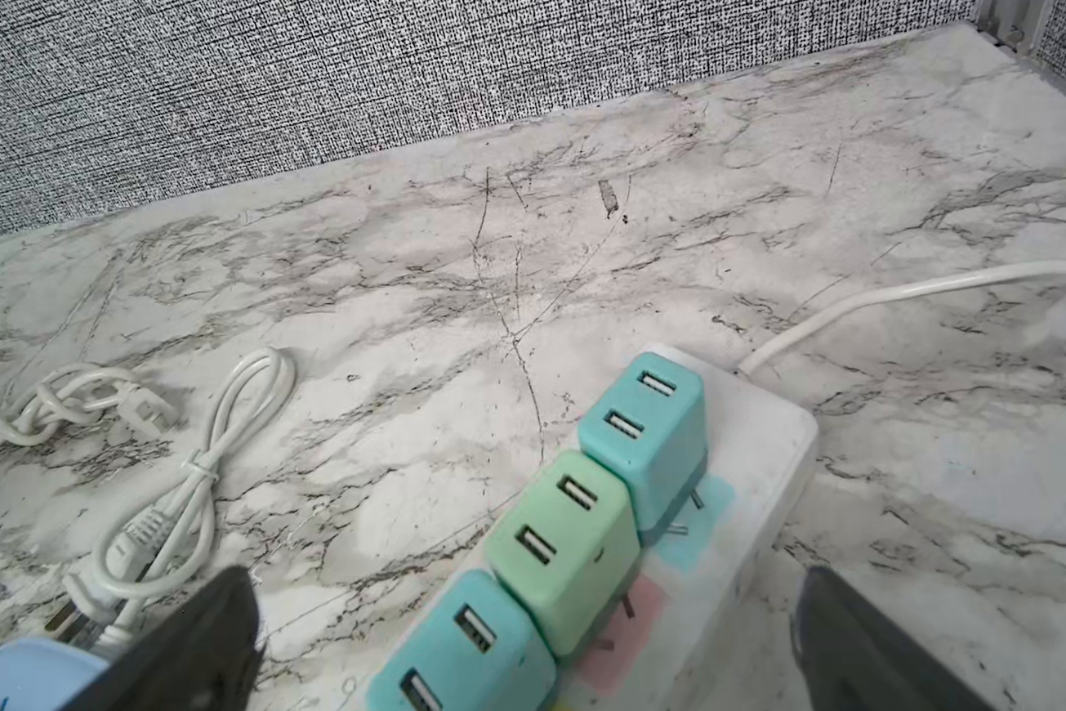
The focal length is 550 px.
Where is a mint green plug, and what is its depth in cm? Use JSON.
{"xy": [562, 546], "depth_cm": 15.1}
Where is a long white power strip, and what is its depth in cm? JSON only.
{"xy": [638, 676], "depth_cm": 16.5}
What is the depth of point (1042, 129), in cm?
33.5
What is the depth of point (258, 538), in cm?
27.3
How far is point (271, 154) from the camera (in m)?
0.610
